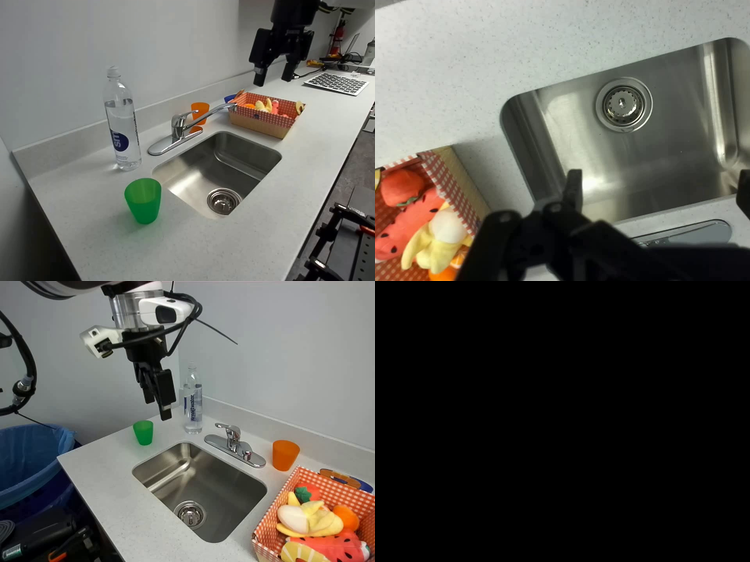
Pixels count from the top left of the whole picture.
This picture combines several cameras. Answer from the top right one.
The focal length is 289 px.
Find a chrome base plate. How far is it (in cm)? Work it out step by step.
Location: (702, 233)
Edge pixels: (642, 234), (732, 230)
Apparent size = √((732 - 642)² + (234 - 230)²) = 90 px
Real size ≈ 15.9 cm
Distance = focal length × real size / apparent size = 289 × 15.9 / 90 = 51.1 cm
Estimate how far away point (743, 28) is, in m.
0.39
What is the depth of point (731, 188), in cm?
53.0
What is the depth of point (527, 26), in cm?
38.2
